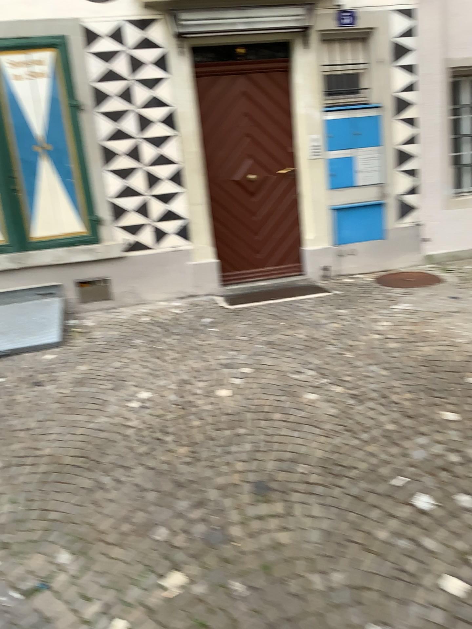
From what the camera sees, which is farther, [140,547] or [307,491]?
[307,491]

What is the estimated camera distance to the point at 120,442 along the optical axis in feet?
9.61

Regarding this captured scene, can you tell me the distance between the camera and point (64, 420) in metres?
3.27

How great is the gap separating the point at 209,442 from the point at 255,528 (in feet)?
2.35

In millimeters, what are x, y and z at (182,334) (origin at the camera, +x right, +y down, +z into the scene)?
(-472, 185, 4512)

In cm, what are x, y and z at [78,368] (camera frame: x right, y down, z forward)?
(-122, 43, 405)

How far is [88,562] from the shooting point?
209 cm

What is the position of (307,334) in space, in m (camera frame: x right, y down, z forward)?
(0.56, 0.17, 4.16)

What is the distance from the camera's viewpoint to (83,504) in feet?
8.03

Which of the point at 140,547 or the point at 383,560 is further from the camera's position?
the point at 140,547

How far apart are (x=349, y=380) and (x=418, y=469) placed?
0.96 metres

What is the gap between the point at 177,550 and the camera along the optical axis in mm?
2096

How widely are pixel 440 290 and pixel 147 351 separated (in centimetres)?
276

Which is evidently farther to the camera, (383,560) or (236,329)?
(236,329)

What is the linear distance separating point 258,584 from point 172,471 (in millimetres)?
844

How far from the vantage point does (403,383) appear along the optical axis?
3203mm

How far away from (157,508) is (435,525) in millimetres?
1172

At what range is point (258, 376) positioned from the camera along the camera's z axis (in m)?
3.52

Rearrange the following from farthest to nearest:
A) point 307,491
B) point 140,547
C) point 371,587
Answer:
point 307,491
point 140,547
point 371,587

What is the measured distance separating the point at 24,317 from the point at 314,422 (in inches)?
125

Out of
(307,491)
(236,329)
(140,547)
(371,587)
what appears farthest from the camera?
(236,329)

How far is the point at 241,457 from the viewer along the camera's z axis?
8.72ft

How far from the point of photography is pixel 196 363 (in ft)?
12.6
